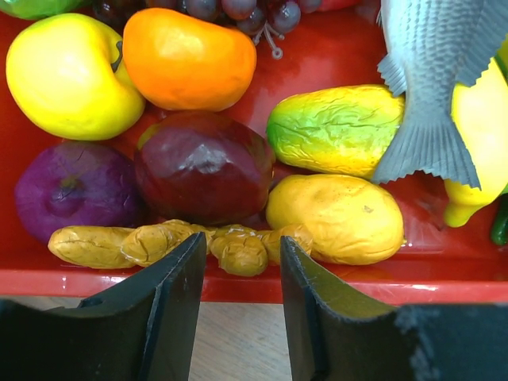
Along the gripper's forward direction, how far do the fingertips have left to the grey toy fish seen at (441, 41)? Answer: approximately 9.4 cm
Left or right: which way must the jaws travel to line up with the grey toy fish seen at (441, 41)? Answer: right
Please report the left/right offset of the dark red fruit seen at (203, 166) from the gripper. Answer: 1.8 cm left
